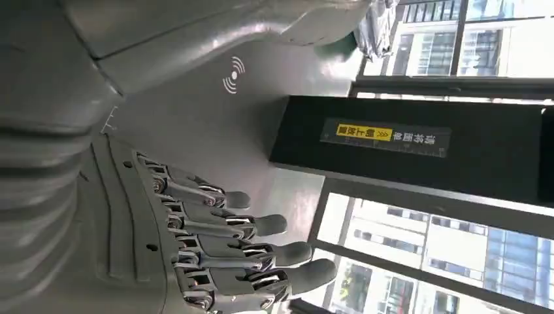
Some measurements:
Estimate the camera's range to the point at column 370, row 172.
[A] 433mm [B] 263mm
A

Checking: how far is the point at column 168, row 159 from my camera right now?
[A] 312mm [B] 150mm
A

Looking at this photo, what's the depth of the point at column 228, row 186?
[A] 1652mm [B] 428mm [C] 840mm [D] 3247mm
B

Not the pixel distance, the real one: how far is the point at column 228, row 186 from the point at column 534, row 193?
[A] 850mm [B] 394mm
B

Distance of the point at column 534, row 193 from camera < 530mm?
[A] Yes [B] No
A

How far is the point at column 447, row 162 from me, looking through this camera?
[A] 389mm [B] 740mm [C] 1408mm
A

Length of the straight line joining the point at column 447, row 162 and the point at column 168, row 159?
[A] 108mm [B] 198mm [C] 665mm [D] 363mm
D

